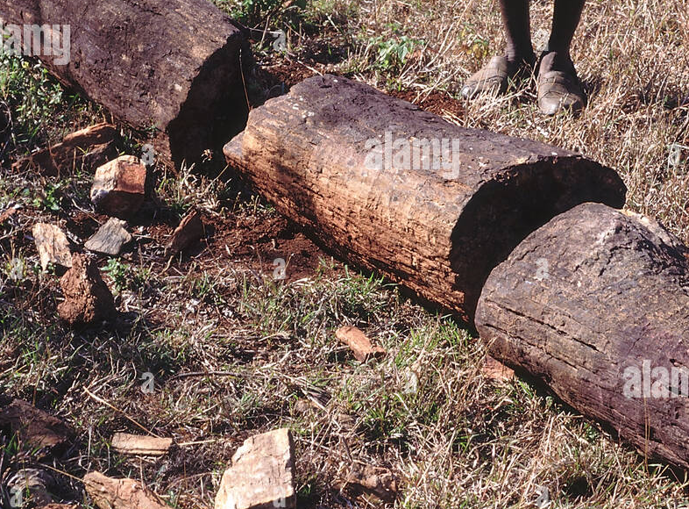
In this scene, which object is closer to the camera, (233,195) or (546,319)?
(546,319)

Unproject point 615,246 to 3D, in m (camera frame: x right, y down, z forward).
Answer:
(0.76, -0.02, 2.66)

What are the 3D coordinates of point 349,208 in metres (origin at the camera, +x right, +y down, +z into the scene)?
(0.02, -0.15, 3.12)

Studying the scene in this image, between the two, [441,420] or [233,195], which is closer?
[441,420]

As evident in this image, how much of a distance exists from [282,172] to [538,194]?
2.94ft

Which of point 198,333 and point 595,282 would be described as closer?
point 595,282

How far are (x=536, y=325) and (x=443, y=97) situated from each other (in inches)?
65.5

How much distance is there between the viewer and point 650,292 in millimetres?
2555

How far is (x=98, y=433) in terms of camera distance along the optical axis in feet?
9.17

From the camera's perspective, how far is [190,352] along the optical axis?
306 cm

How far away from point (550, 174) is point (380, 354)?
78cm

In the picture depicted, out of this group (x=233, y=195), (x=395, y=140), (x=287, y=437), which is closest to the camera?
(x=287, y=437)

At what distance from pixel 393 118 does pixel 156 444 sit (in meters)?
1.28

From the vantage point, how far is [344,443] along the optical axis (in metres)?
2.75

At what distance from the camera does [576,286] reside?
8.69ft

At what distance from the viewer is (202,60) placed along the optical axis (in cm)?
353

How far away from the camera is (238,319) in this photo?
3210 mm

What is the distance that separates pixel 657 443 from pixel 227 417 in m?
1.21

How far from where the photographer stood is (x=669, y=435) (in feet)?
8.12

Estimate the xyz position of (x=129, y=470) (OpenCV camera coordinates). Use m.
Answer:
(-0.58, 0.58, 2.70)

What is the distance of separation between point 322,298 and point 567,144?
123cm

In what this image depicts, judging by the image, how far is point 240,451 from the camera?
259 centimetres

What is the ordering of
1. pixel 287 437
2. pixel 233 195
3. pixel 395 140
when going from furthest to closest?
1. pixel 233 195
2. pixel 395 140
3. pixel 287 437
